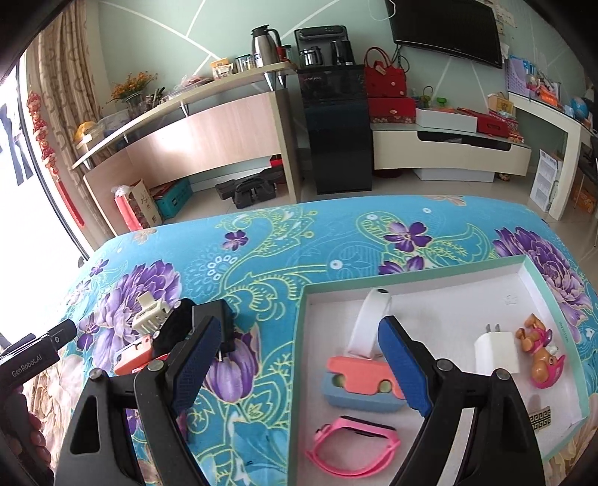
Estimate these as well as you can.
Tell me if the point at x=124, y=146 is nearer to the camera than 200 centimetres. Yes.
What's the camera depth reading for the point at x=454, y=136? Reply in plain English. From where the picture was taken, the point at x=454, y=136 is about 95.5 centimetres away.
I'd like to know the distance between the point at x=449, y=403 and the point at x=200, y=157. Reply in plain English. Measured point to point, the point at x=449, y=403 and the point at x=200, y=157 are 157.0 centimetres apart.
